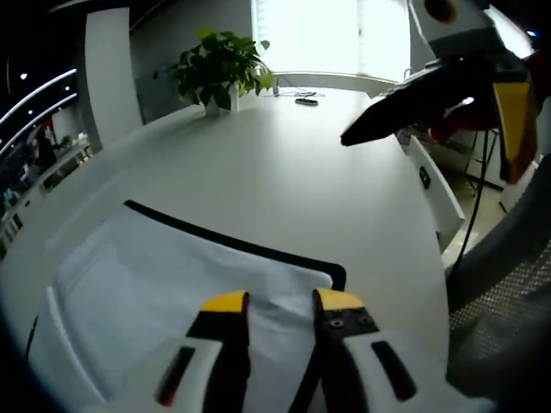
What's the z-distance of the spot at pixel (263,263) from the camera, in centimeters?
Approximately 14.3 centimeters.
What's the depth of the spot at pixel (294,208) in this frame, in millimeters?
Approximately 204 millimeters.
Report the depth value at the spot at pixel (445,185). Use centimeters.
Approximately 25.8 centimeters.
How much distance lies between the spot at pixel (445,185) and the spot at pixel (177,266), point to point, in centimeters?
Approximately 43.0 centimeters.
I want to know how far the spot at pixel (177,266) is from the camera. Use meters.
Approximately 0.144 meters.
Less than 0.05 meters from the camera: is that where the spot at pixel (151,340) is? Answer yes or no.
No.
